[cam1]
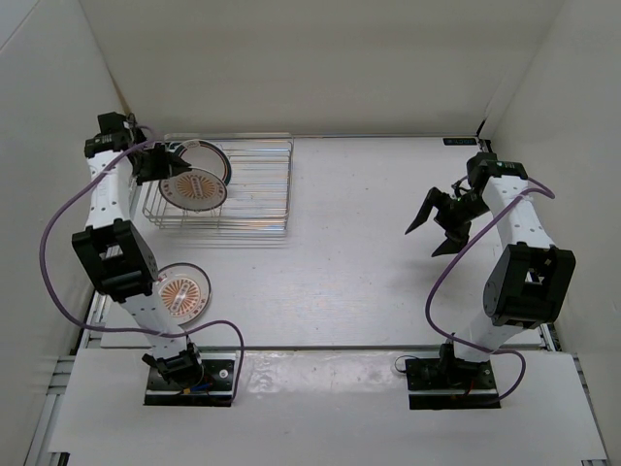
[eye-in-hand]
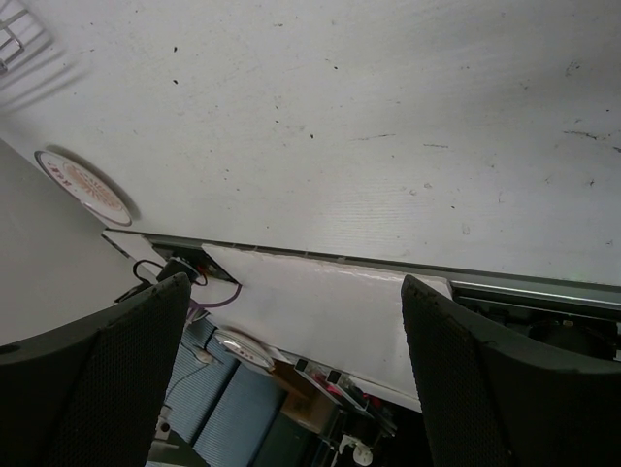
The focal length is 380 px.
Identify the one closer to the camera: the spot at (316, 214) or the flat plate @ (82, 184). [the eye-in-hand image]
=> The nearer one is the spot at (316, 214).
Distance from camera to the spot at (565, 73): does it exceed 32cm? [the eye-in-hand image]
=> no
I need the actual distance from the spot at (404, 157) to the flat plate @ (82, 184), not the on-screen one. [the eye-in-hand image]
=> Roughly 58.5cm.
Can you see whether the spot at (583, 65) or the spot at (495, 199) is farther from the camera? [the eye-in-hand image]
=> The spot at (495, 199) is deeper.
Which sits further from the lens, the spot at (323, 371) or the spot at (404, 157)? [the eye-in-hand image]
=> The spot at (323, 371) is deeper.
